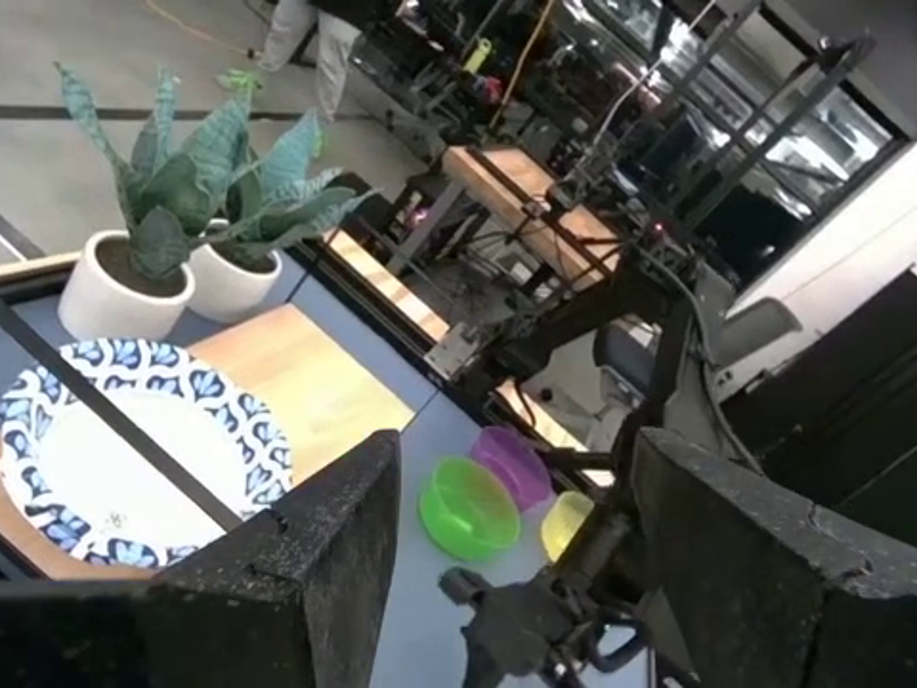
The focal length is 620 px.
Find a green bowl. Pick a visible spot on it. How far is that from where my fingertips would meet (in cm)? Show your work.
Where the fingertips would meet: at (519, 458), depth ≈ 11.0 cm
Green bowl: at (467, 507), depth ≈ 68.6 cm
Ahead = object depth - fingertip depth = 68.6 - 11.0 = 57.6 cm
Right of the fingertips ≈ -0.5 cm
Down from the fingertips ≈ 15.5 cm
Straight-line distance = √(ahead² + right² + down²) = √(57.6² + (-0.5)² + 15.5²) = 59.7 cm
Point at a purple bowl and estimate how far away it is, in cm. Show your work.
Pixel: (501, 450)
Edges: (482, 430), (545, 499)
Size in pixels = √((545 - 482)² + (499 - 430)²) = 93 px
True size ≈ 12.1 cm
Depth = focal length · true size / size in pixels = 620 · 12.1 / 93 = 80.7 cm
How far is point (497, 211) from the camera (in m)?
2.063
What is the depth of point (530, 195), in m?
2.172
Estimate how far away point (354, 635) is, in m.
0.076
